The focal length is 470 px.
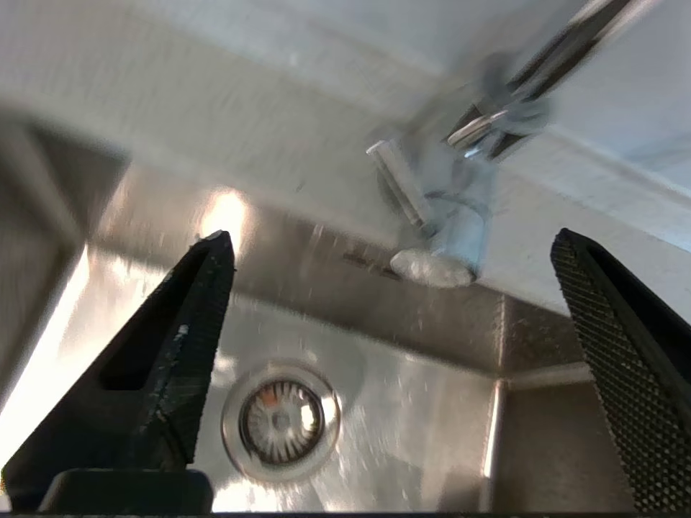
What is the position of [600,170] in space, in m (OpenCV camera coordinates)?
(0.197, -0.068, 0.355)

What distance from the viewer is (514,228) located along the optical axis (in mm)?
354

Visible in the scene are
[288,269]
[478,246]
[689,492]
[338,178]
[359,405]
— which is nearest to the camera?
[689,492]

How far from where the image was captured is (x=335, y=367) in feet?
1.642

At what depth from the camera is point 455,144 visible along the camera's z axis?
0.231 meters

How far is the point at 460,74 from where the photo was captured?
30.5 cm

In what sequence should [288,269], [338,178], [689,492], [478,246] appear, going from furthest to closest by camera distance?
[288,269] → [338,178] → [478,246] → [689,492]

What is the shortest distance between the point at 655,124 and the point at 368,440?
392 mm

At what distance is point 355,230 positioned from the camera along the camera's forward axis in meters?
0.315

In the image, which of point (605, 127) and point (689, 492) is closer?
point (689, 492)

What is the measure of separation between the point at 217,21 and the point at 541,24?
20.1cm

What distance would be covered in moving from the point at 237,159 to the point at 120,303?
22.6cm

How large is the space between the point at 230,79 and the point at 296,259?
0.140 meters

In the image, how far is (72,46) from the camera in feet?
0.953

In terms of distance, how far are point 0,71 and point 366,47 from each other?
0.714ft

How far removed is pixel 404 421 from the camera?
0.514 metres

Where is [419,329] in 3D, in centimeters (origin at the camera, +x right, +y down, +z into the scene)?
(7.4, 6.9, 46.1)

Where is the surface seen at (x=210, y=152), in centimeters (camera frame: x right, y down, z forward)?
(-8.6, -6.8, 30.1)

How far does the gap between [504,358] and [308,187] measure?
0.950ft

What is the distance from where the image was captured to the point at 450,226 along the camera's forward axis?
0.747 feet

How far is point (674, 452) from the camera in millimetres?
77

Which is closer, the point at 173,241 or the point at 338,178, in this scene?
the point at 338,178

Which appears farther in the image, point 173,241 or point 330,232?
point 173,241
